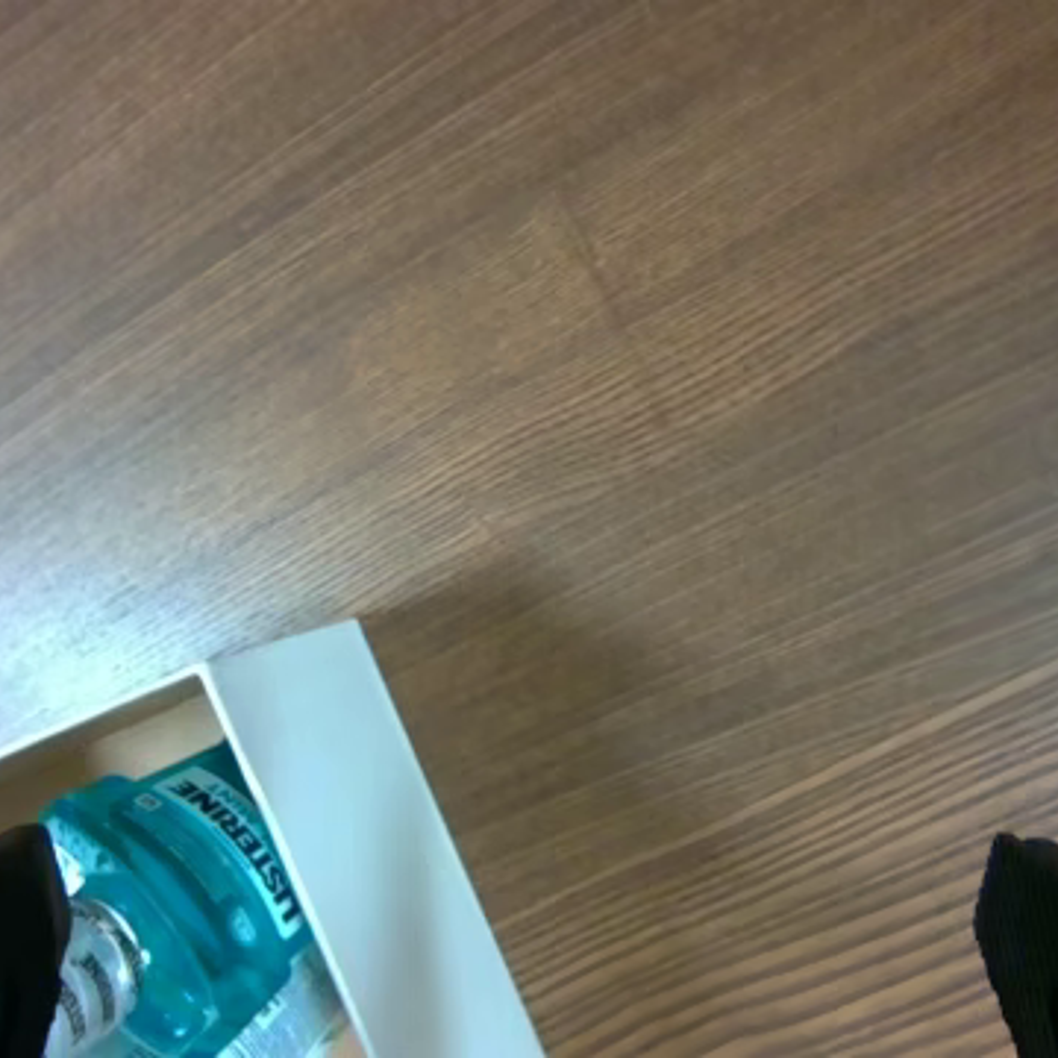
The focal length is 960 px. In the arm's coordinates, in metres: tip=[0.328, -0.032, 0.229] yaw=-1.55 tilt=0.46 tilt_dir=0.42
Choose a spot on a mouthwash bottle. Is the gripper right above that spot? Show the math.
Mouthwash bottle: pixel (192, 938)
Spot straight below the gripper: (680, 620)
Offset right in the picture ≈ -0.111 m
Offset up in the picture ≈ -0.069 m
Picture right, in the arm's axes = (cos(yaw), sin(yaw)) = (cos(-1.55), sin(-1.55)) = (0.021, -1.000)
Picture up, in the arm's axes = (-sin(yaw), cos(yaw)) = (1.000, 0.021)
Move = offset right × picture right + offset up × picture up = -0.111 × (0.021, -1.000) + (-0.069) × (1.000, 0.021) = (-0.071, 0.110) m
Target = tip + move = (0.328, -0.032) + (-0.071, 0.110) = (0.257, 0.078) m
Length of the move = √((-0.071)² + 0.110²) = 0.131 m
Lined up (within 0.02 m)? 0.131 ≥ 0.02, so no
